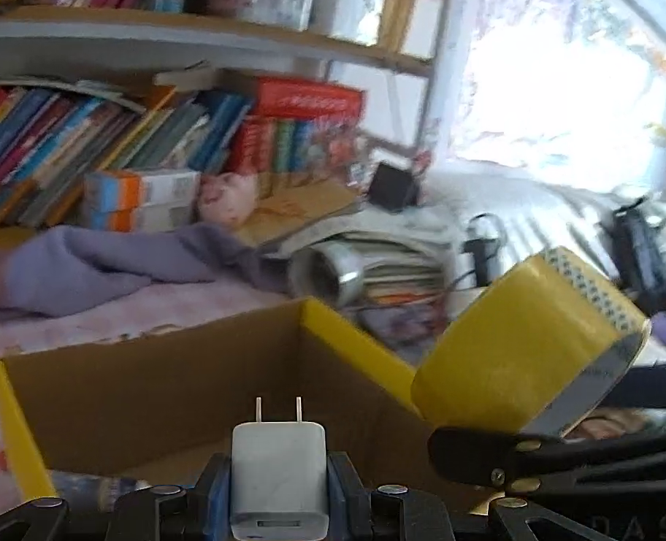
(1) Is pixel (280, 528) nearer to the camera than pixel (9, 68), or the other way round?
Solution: pixel (280, 528)
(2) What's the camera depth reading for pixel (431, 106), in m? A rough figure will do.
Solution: 0.88
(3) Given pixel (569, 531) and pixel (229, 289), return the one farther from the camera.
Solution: pixel (229, 289)
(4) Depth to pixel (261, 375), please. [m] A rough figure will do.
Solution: 0.42
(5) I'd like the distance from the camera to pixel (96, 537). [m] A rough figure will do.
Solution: 0.08
